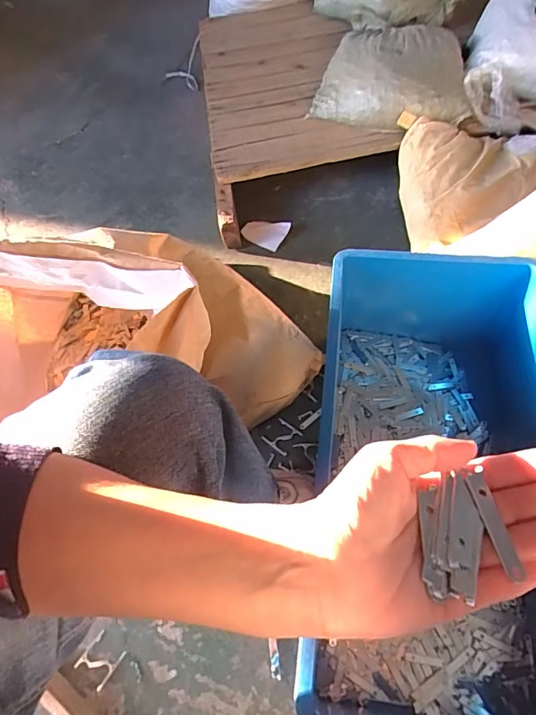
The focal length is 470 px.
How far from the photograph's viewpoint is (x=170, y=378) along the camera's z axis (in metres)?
0.295

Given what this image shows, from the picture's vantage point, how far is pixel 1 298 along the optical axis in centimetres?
73.9

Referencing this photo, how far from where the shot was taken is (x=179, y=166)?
124.3 cm

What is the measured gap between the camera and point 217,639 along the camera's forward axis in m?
0.630

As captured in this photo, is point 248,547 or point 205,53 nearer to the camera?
point 248,547

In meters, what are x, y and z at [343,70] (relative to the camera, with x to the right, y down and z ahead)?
(0.186, -0.707, 1.150)

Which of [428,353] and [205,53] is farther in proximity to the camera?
[205,53]

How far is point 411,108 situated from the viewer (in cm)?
104.8

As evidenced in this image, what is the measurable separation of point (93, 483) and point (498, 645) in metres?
0.595

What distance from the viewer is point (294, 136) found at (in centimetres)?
115.9

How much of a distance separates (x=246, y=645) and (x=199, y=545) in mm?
522

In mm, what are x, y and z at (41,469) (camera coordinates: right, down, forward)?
(-112, 56, 232)

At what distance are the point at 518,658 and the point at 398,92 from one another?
3.507 ft

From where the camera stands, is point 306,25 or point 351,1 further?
point 306,25

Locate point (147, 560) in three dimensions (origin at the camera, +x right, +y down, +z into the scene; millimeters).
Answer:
(-52, 87, 200)

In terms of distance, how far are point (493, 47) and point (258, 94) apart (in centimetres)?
58.4

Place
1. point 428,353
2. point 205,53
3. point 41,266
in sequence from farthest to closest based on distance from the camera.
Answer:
point 205,53, point 428,353, point 41,266

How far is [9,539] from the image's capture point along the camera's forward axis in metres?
0.212

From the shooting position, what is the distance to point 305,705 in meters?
0.414

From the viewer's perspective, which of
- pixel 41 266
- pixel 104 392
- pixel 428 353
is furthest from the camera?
pixel 428 353

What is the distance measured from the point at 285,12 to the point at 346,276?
1446 millimetres

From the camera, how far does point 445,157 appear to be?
1.001m

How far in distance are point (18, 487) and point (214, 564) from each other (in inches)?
4.10
